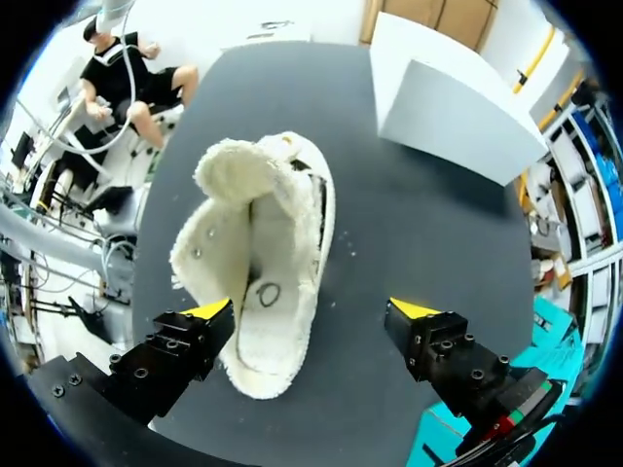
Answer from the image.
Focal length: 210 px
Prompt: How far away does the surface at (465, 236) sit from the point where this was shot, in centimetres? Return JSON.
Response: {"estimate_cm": 23.1}

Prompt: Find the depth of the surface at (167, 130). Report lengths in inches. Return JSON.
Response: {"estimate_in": 45.4}

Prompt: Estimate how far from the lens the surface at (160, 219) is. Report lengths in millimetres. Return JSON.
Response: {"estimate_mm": 220}

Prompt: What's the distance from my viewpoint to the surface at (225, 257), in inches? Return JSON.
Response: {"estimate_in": 6.2}

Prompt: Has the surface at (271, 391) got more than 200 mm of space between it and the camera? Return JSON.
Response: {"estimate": false}

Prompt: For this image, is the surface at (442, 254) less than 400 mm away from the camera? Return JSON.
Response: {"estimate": true}

